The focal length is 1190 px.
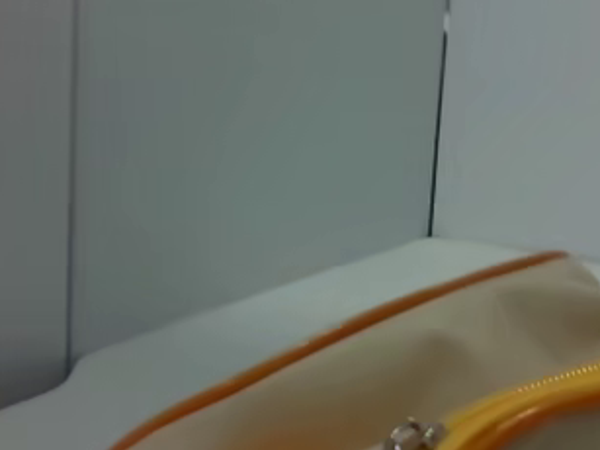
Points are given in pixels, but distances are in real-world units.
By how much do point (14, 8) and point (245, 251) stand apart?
24.4 centimetres

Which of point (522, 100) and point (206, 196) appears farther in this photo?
point (522, 100)

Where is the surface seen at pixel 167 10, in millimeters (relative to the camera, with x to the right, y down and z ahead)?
(-68, -110, 606)

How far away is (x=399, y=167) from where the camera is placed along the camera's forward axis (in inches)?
33.83

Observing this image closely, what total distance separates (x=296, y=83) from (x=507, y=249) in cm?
24.8

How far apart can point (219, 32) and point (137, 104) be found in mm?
76

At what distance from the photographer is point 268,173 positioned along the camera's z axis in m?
0.716

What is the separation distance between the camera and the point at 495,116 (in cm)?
87.7

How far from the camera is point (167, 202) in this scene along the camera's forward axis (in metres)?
0.635

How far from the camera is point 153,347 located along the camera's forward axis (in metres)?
0.621

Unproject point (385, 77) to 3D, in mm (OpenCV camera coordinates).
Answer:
(59, -101, 818)

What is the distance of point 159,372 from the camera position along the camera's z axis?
1.924ft

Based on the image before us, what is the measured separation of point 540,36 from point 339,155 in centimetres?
18.2

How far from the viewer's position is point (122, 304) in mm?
616

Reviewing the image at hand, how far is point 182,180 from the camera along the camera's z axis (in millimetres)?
643

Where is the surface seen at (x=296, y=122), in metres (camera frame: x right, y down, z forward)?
(-0.002, -0.063, 0.731)

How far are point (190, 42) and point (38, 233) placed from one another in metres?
0.142

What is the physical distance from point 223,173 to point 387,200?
208mm

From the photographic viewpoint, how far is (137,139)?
604 millimetres

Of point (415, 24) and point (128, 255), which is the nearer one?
point (128, 255)

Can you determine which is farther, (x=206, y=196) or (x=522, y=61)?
(x=522, y=61)
